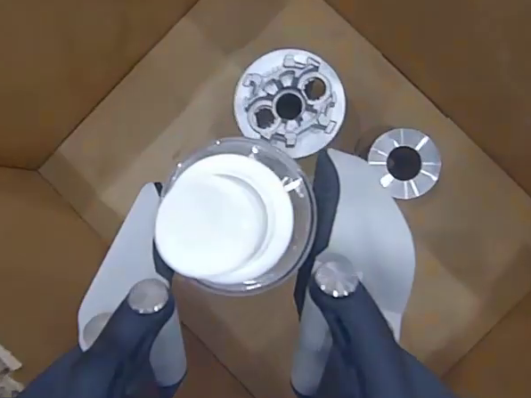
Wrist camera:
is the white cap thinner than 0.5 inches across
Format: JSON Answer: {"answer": false}
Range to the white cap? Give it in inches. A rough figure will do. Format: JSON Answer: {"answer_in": 4}
